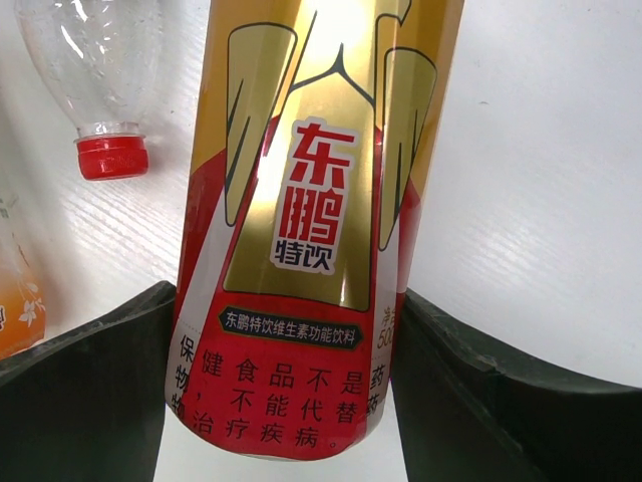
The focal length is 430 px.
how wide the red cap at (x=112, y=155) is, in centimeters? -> For the red cap at (x=112, y=155), the width is 1.9 centimeters.
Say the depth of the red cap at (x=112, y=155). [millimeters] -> The red cap at (x=112, y=155) sits 202 millimeters from the camera.
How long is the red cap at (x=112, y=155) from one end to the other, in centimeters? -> The length of the red cap at (x=112, y=155) is about 3.2 centimeters.
